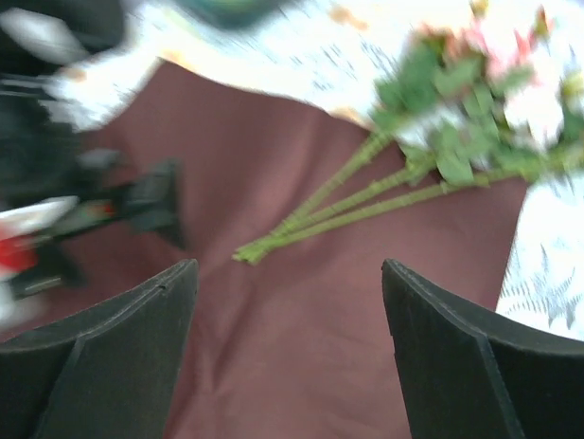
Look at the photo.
How far from the camera would you say pixel [300, 254] is, in centimeters? Answer: about 43.9 cm
Identify whichever of pixel [74, 398] and pixel [210, 331] lies farther from the camera. Answer: pixel [210, 331]
Which one's further back, pixel [235, 53] or pixel [261, 363]? Answer: pixel [235, 53]
